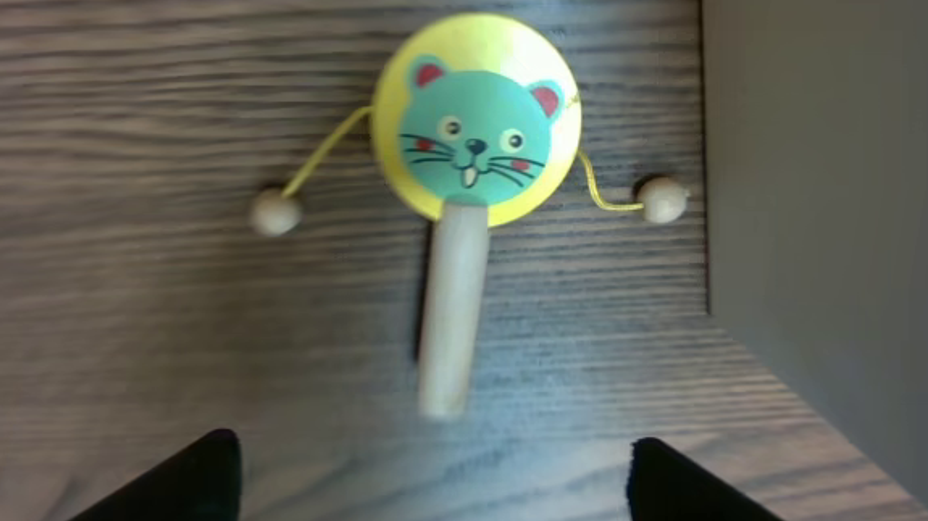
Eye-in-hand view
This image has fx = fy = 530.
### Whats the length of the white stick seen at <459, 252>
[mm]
58 millimeters.

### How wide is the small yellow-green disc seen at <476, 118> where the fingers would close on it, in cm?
5 centimeters.

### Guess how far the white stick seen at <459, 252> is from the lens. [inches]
5 inches.

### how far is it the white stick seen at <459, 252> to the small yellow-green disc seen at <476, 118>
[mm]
33 millimeters.

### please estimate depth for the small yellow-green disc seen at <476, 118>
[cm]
12 centimeters.

